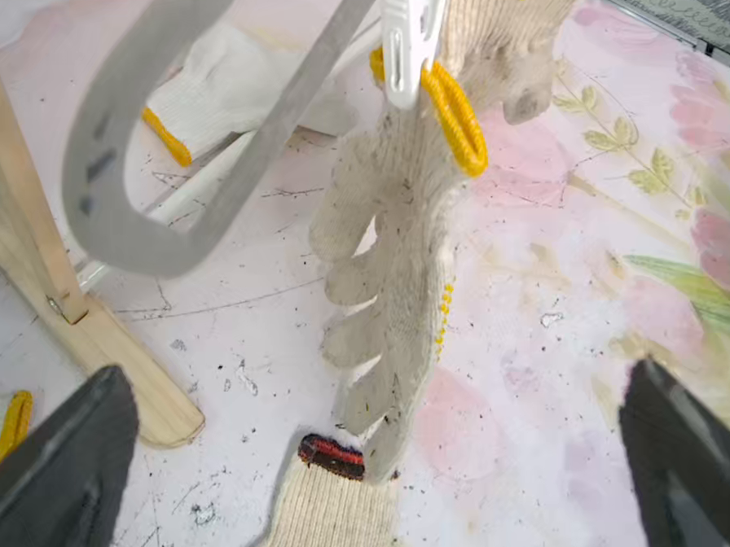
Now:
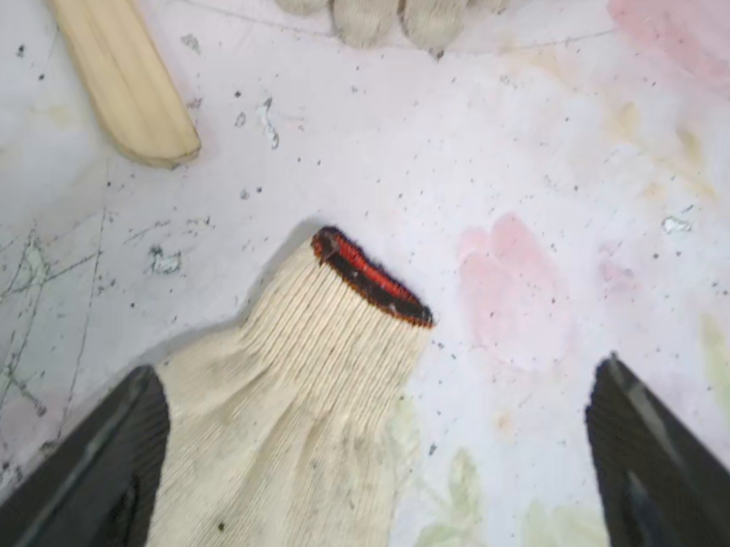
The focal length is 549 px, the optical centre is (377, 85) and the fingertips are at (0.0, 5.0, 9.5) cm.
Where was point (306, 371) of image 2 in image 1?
out of view
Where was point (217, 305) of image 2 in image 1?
[247, 529]
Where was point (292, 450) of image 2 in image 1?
out of view
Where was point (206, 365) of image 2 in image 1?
out of view
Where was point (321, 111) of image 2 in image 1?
[280, 352]
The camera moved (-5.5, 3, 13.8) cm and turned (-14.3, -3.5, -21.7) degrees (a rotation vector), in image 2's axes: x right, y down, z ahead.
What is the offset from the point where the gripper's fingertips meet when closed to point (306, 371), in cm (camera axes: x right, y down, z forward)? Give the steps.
Match in image 1: out of view, so can't triangulate
Estimated depth ≈ 21.5 cm
Right of the camera ≈ -2.8 cm
Down from the camera ≈ 10.5 cm
From the fingertips = (right, down, depth) - fingertips = (-2.8, 10.5, 21.5) - (0.0, 5.0, 9.5) = (-2.8, 5.5, 12.0) cm
If I closed now, would that point be between the fingertips? no
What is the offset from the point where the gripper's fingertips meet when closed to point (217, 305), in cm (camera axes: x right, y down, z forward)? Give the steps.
Match in image 1: (247, 529)
Lens distortion: small, but non-square pixels can throw off triangulation
Estimated depth ≈ 21.7 cm
Right of the camera ≈ -6.4 cm
Down from the camera ≈ 8.2 cm
From the fingertips = (right, down, depth) - fingertips = (-6.4, 8.2, 21.7) - (0.0, 5.0, 9.5) = (-6.4, 3.2, 12.2) cm
If I closed now, would that point be between the fingertips? no
